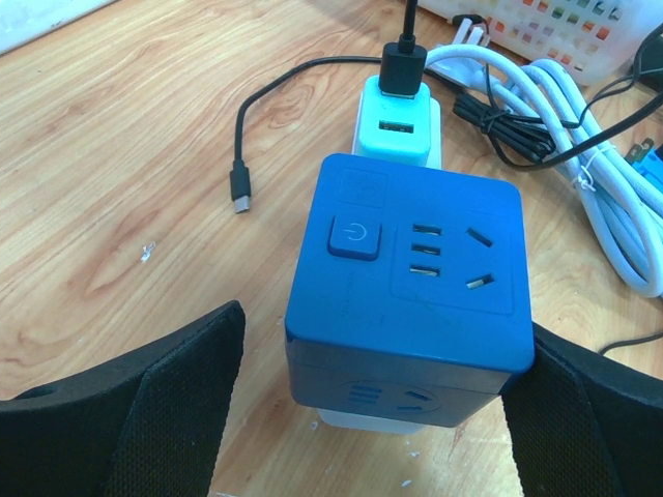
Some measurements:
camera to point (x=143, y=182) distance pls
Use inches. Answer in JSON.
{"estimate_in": 8.8}
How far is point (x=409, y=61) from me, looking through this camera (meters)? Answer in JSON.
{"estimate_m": 0.154}
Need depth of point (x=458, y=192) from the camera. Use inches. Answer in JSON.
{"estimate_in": 4.7}
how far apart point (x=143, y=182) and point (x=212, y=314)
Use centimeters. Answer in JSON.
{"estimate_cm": 11.9}
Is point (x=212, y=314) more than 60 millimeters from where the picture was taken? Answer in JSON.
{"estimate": true}
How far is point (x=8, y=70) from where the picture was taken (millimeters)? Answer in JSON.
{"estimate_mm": 251}
